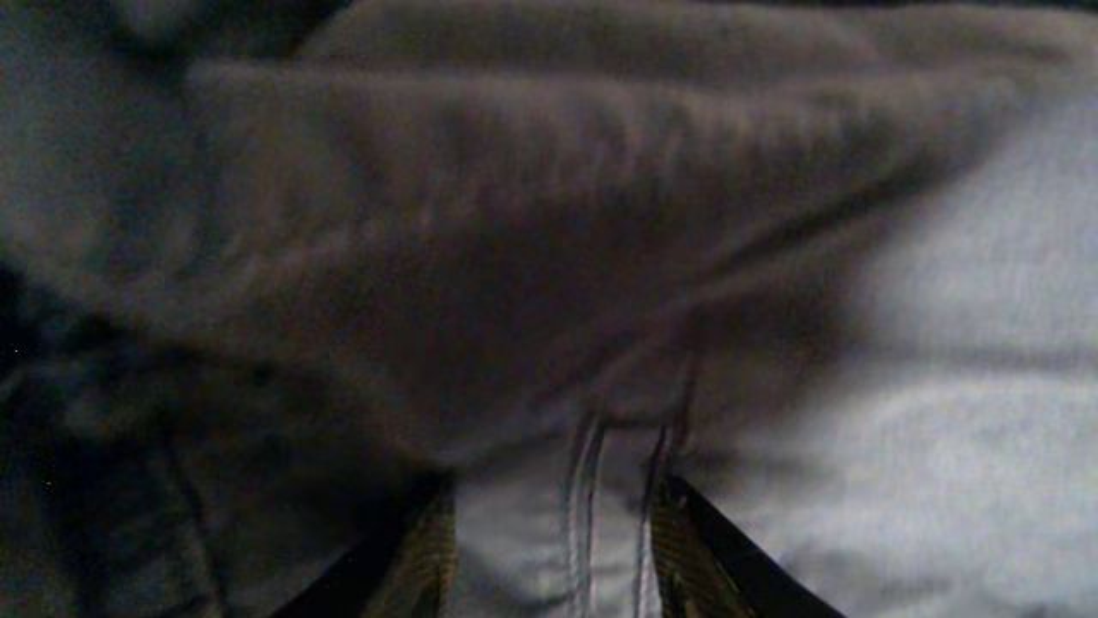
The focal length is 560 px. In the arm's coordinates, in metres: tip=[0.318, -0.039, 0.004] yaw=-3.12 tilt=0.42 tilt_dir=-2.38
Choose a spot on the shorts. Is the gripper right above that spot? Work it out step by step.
Shorts: pixel (584, 344)
Going straight down, the gripper lands at: (542, 499)
Gap right in the picture: about 0.010 m
Gap up in the picture: about 0.026 m
Picture right, in the arm's axes = (cos(yaw), sin(yaw)) = (cos(-3.12), sin(-3.12)) = (-1.000, -0.022)
Picture up, in the arm's axes = (-sin(yaw), cos(yaw)) = (0.022, -1.000)
Move = gap right * picture right + gap up * picture up = 0.010 * (-1.000, -0.022) + 0.026 * (0.022, -1.000) = (-0.009, -0.026) m
Target = tip + move = (0.318, -0.039) + (-0.009, -0.026) = (0.309, -0.065) m
Length of the move = sqrt((-0.009)^2 + (-0.026)^2) = 0.028 m
Lined up (within 0.02 m)? 0.028 >= 0.02, so no
